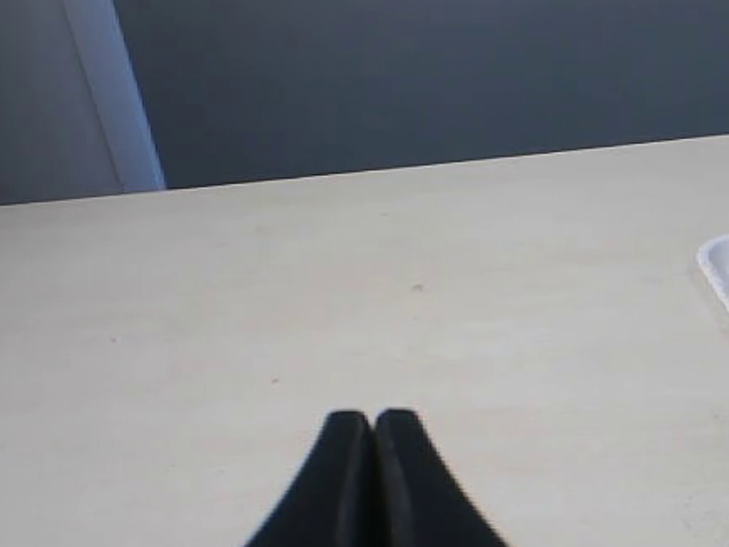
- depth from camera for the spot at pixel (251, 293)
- 55.2 cm.
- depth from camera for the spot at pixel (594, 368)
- 43.8 cm.
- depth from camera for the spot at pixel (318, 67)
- 87.4 cm.
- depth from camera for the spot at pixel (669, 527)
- 34.5 cm.
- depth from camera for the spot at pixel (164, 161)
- 95.8 cm.
